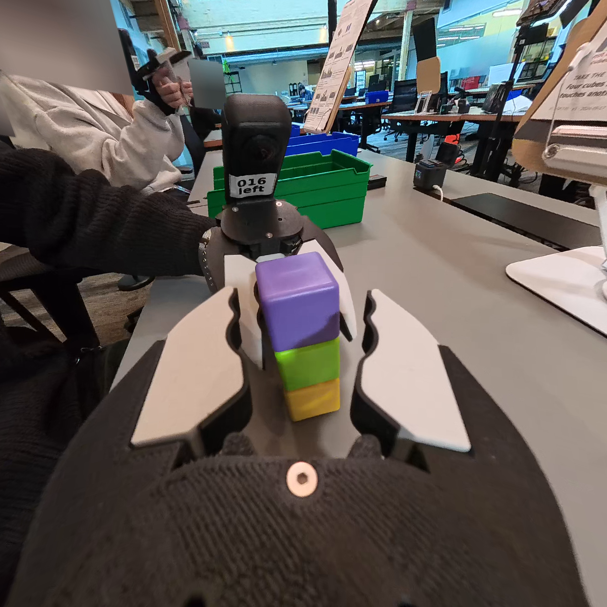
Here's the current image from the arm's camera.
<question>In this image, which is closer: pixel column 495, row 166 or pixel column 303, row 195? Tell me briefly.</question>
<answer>Pixel column 303, row 195 is closest.</answer>
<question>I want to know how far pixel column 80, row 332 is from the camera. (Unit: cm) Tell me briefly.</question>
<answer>44.7 centimeters or so.</answer>
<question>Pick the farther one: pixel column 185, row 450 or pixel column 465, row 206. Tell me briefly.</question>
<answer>The more distant is pixel column 465, row 206.</answer>
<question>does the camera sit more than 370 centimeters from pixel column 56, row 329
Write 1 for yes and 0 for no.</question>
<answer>0</answer>
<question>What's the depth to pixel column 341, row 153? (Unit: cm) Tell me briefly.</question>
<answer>I'd say 54.9 centimeters.</answer>
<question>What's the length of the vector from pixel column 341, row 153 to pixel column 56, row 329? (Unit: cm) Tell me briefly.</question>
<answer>Approximately 183.4 centimeters.</answer>
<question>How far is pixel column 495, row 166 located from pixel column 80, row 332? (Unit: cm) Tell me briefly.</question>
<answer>I get 272.0 centimeters.</answer>
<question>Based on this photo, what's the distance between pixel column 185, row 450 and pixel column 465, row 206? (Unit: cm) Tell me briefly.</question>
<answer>I get 62.6 centimeters.</answer>
